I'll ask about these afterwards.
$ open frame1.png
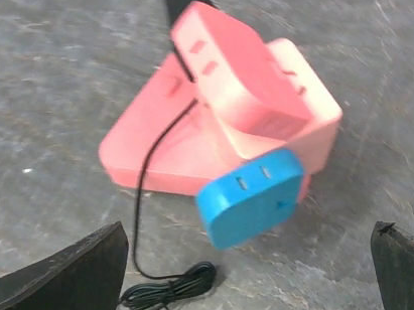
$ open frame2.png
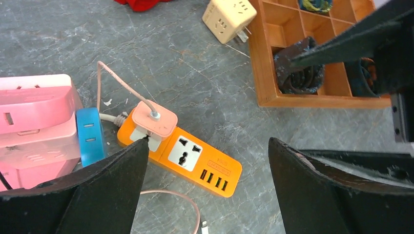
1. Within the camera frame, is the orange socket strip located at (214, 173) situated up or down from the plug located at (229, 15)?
down
